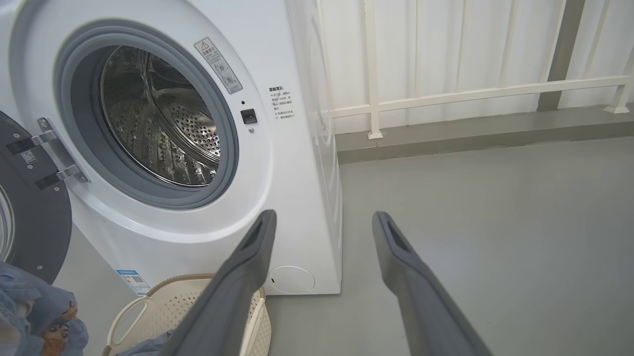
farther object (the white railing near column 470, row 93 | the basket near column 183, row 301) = white railing
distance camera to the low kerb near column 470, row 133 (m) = 1.05
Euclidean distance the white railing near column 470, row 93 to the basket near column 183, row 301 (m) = 1.26
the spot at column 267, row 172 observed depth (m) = 0.42
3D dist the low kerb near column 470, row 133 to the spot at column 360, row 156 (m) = 0.48
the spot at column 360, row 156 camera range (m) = 1.11
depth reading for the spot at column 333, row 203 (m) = 0.55
